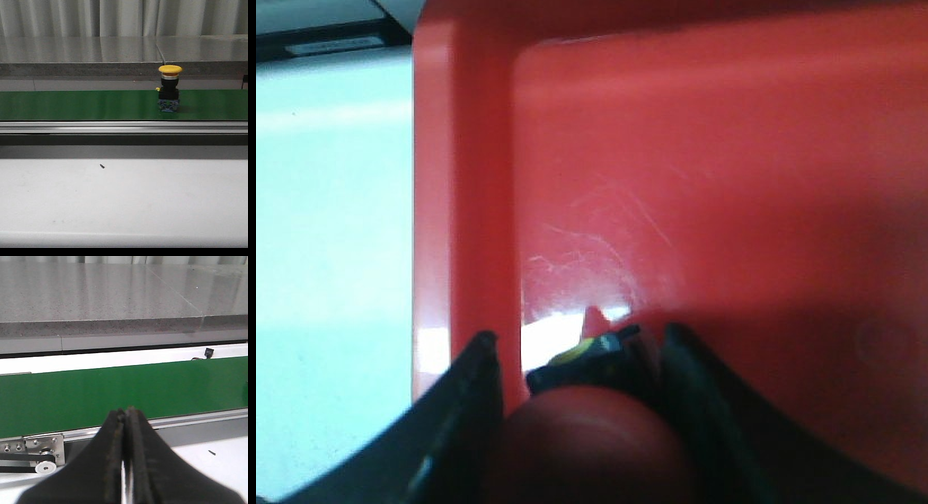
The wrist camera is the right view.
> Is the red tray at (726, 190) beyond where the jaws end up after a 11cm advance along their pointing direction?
No
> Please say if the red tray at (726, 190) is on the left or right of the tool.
Right
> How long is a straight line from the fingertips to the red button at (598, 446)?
27mm
